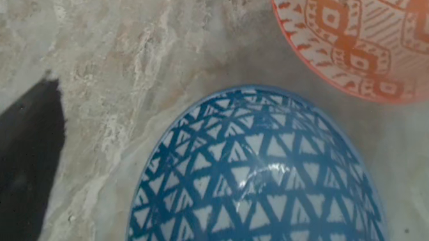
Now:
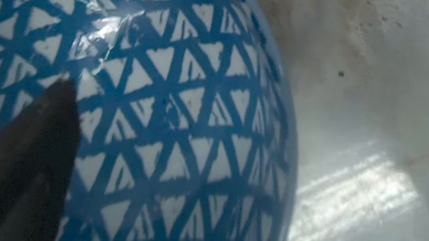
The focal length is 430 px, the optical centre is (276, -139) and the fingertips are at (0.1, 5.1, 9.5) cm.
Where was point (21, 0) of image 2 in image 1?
[195, 146]
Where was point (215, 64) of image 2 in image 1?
[318, 211]
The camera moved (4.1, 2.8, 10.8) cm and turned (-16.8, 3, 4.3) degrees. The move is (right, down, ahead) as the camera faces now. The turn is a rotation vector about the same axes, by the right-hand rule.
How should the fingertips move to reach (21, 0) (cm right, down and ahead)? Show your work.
Match in image 1: (195, 146)
Lens distortion: small
Without the rotation = (195, 146) rotated by (16.8, -3, -4.3) degrees = (198, -3)
Shift in x = 198 − 21 = 177 px
Pixels from centre = 198 − 276 = -78 px
Depth = (focal length × move right − pixels from centre × move ahead) / shift = (430 × 4.1 − (-78) × 10.8) / 177 = (1763 − (-842.4)) / 177 = 2605.4 / 177 = 14.7 cm
Right of the camera ≈ -8.7 cm
Down from the camera ≈ 4.4 cm
Offset = (right, down, depth) − fingertips = (-8.7, 4.4, 14.7) − (0.1, 5.1, 9.5) = (-8.8, -0.7, 5.2) cm
Is that point where the fingertips would close? no
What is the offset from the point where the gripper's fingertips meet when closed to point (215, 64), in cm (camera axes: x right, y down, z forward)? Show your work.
Match in image 1: (318, 211)
Lens distortion: small
Without the rotation = (318, 211) rotated by (16.8, -3, -4.3) degrees = (308, 34)
Shift in x = 308 − 215 = 93 px
Pixels from centre = 308 − 276 = 32 px
Depth = (focal length × move right − pixels from centre × move ahead) / shift = (430 × 4.1 − 32 × 10.8) / 93 = (1763 − 345.6) / 93 = 1417.4 / 93 = 15.2 cm
Right of the camera ≈ -2.1 cm
Down from the camera ≈ 6.7 cm
Offset = (right, down, depth) − fingertips = (-2.1, 6.7, 15.2) − (0.1, 5.1, 9.5) = (-2.2, 1.6, 5.7) cm
Is that point where the fingertips would close? no
